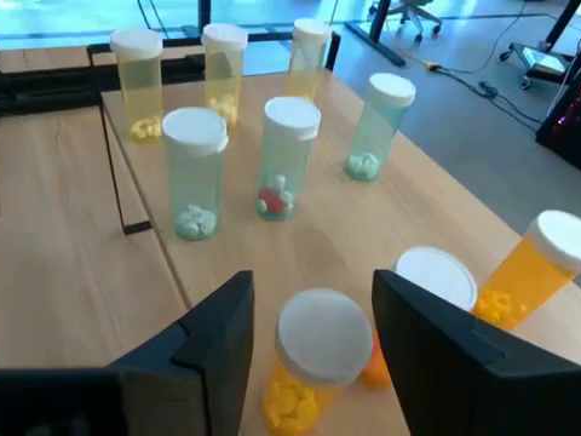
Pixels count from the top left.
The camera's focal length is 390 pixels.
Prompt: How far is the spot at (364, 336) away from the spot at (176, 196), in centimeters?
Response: 11 centimeters

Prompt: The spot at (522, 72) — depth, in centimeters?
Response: 315 centimeters

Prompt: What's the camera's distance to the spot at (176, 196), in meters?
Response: 0.18 meters

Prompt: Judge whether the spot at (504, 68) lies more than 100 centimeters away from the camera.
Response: yep

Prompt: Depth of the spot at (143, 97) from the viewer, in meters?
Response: 0.23 meters

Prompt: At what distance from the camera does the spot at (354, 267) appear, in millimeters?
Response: 202 millimeters

